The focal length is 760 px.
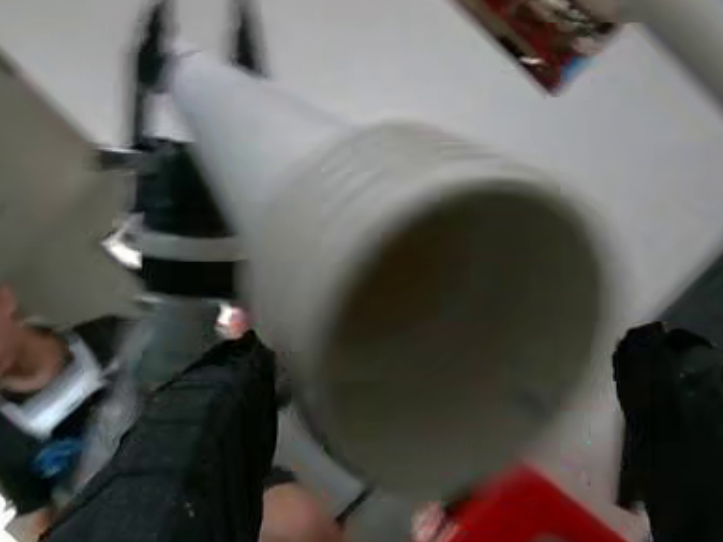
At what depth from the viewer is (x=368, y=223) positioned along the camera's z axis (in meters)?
0.087

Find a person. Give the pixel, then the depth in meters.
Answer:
(25, 387), 1.082 meters

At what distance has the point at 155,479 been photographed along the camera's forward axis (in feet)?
0.227

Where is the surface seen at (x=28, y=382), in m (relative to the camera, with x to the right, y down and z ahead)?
(-0.473, 0.158, 1.081)

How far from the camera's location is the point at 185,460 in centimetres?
7.2

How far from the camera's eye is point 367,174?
9.2 centimetres

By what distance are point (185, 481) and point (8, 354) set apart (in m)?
1.112

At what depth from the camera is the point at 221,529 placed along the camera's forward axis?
75 mm

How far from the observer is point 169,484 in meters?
0.068

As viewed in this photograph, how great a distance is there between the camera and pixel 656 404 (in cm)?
8.7

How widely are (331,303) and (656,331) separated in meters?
0.041

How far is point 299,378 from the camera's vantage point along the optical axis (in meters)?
0.095

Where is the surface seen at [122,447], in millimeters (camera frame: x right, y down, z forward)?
(-24, 18, 76)
